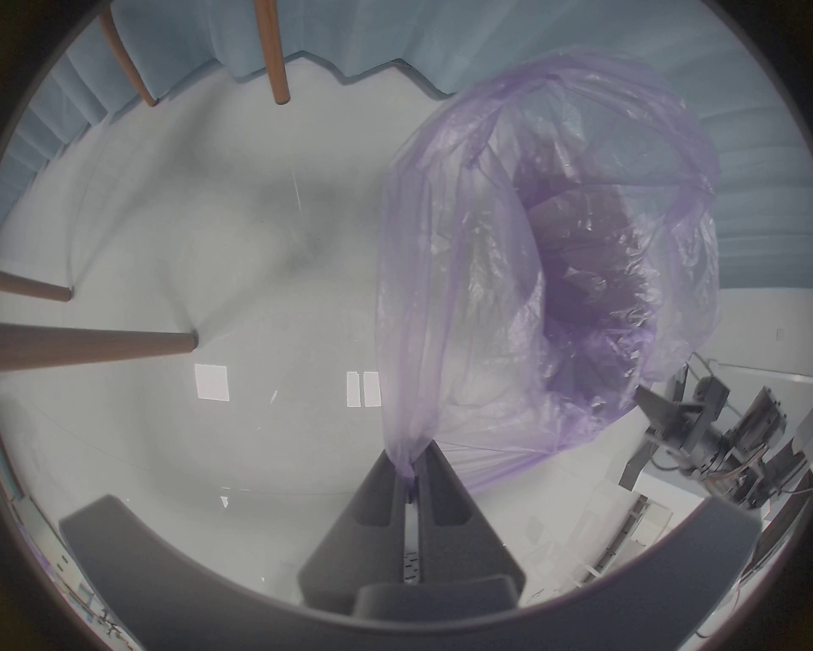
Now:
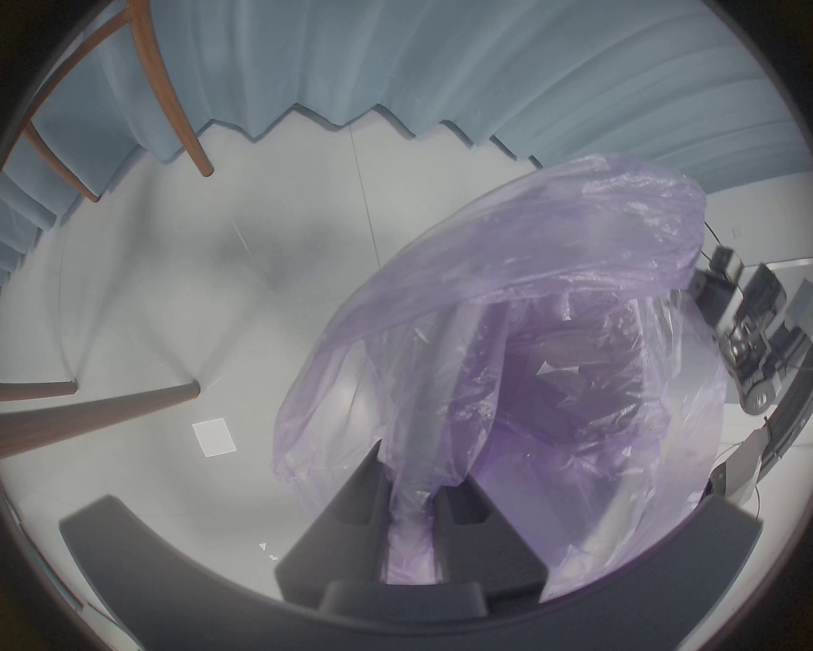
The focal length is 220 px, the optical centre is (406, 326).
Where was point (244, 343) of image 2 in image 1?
[262, 305]
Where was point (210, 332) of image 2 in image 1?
[226, 278]
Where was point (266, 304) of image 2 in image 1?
[304, 265]
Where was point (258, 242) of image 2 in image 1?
[316, 189]
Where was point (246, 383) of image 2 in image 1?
[251, 354]
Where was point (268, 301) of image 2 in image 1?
[307, 263]
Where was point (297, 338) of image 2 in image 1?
[330, 318]
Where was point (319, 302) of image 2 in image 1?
[369, 282]
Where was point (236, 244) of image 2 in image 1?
[289, 185]
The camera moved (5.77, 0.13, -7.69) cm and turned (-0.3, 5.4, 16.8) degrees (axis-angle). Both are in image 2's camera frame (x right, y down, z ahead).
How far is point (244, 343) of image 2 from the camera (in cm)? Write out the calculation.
In image 1: (262, 305)
Lens distortion: too large to triangulate
Depth: about 31.0 cm
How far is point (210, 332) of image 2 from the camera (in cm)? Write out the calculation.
In image 1: (226, 278)
Lens distortion: too large to triangulate
Depth: about 28.7 cm
